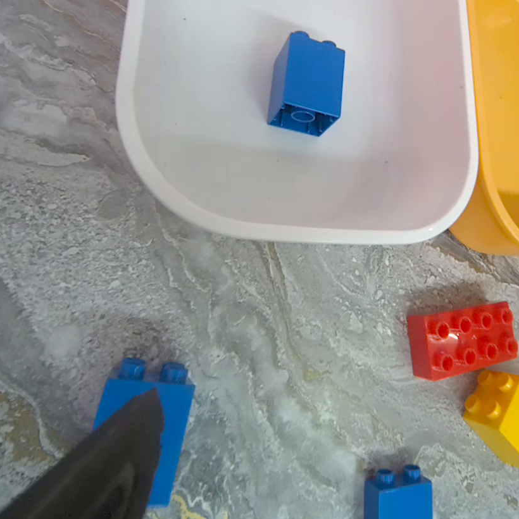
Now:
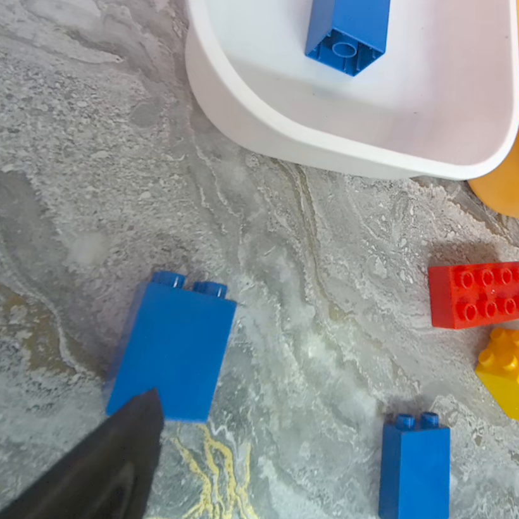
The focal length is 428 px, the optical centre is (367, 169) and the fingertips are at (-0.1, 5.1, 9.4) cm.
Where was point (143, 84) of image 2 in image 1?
[109, 178]
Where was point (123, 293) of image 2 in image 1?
[97, 379]
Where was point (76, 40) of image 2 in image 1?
[44, 147]
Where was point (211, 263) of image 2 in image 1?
[182, 340]
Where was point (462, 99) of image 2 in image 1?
[425, 149]
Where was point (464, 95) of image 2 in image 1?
[426, 146]
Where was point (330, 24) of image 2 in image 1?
[283, 98]
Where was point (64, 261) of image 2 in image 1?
[41, 355]
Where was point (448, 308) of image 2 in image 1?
[426, 359]
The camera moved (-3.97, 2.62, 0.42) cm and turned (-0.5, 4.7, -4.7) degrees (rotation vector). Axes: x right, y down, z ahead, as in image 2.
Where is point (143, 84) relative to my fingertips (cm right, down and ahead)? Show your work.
Match in image 1: (109, 178)
Lens distortion: small
Without the rotation = (109, 178) rotated by (0.5, -4.7, 4.7) degrees = (59, 151)
Parallax in x = 59 - 143 = -84 px
Pixels from centre = 59 - 367 = -308 px
Depth = (focal length * move right - pixels from centre * move ahead) / parallax = (428 * (-3.97) - (-308) * 0.42) / (-84) = (-1699.16 - (-129.36)) / (-84) = -1569.8 / (-84) = 18.7 cm
Right of the camera ≈ -9.8 cm
Down from the camera ≈ -3.5 cm
From the fingertips = (right, down, depth) - fingertips = (-9.8, -3.5, 18.7) - (-0.1, 5.1, 9.4) = (-9.7, -8.6, 9.3) cm
Would the fingertips close on that exact spot? no
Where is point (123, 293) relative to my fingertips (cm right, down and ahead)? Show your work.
Match in image 1: (97, 379)
Lens distortion: small
Without the rotation = (97, 379) rotated by (0.5, -4.7, 4.7) degrees = (29, 361)
Parallax in x = 29 - 123 = -94 px
Pixels from centre = 29 - 367 = -338 px
Depth = (focal length * move right - pixels from centre * move ahead) / parallax = (428 * (-3.97) - (-338) * 0.42) / (-94) = (-1699.16 - (-141.96)) / (-94) = -1557.2 / (-94) = 16.6 cm
Right of the camera ≈ -9.5 cm
Down from the camera ≈ 4.5 cm
From the fingertips = (right, down, depth) - fingertips = (-9.5, 4.5, 16.6) - (-0.1, 5.1, 9.4) = (-9.4, -0.6, 7.2) cm
Would the fingertips close on that exact spot? no
